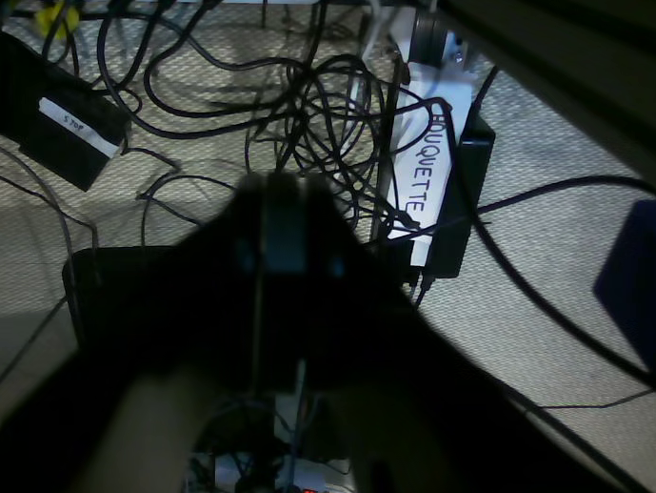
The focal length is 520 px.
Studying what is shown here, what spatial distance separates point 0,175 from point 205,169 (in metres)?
0.287

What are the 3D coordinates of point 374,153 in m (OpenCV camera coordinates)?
(0.055, -0.114, 0.639)

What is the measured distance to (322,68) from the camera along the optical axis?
2.002ft

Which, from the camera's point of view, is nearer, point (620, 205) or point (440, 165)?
point (440, 165)

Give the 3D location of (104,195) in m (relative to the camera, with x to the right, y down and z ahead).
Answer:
(-0.320, -0.073, 0.713)

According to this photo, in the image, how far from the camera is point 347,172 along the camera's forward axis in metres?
0.654

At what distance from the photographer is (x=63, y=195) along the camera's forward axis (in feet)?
2.331

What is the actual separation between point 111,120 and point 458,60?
1.333ft

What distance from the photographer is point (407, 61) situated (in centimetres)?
56.2

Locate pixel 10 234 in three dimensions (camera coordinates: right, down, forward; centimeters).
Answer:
(-47.2, -1.8, 73.0)

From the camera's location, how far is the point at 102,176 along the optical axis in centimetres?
69.8

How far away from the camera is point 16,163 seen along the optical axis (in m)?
0.670

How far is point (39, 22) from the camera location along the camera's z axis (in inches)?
21.05

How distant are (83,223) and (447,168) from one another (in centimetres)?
51.6

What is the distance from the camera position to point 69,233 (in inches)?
28.89

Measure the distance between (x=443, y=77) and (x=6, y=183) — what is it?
593 millimetres

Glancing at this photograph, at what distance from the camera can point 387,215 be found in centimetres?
66.3

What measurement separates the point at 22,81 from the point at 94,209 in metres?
0.229

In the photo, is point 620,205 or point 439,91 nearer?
point 439,91

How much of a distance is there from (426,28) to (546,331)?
583mm
